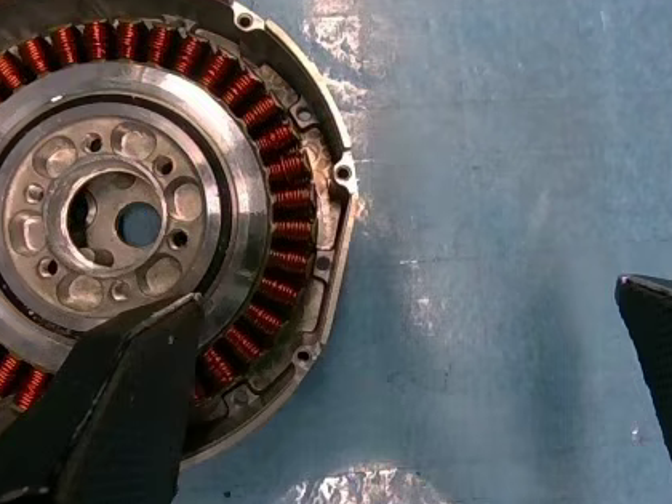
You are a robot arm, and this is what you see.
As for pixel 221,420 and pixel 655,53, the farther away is pixel 655,53.
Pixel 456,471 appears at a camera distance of 6 in.
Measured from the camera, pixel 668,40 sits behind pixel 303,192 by 1 in.
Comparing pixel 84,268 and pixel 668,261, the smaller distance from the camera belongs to pixel 84,268.
